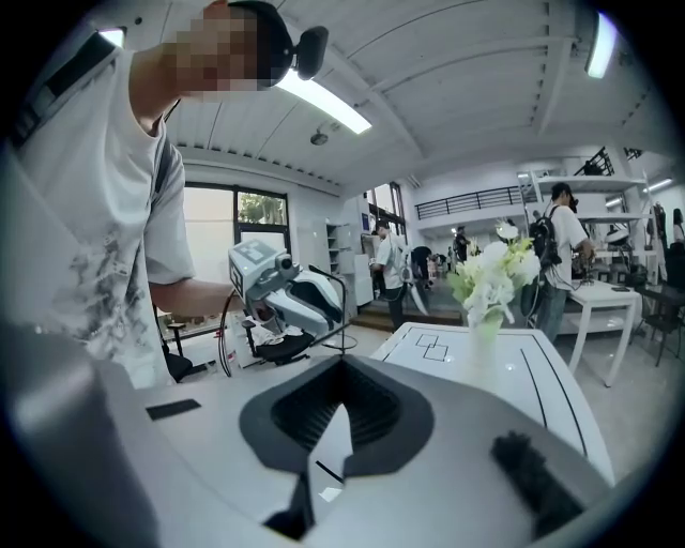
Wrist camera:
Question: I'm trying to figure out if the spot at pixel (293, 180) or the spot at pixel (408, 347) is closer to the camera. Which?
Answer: the spot at pixel (408, 347)

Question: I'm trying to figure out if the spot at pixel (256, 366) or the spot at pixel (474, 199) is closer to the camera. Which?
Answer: the spot at pixel (256, 366)

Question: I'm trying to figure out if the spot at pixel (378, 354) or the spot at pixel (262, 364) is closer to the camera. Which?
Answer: the spot at pixel (378, 354)

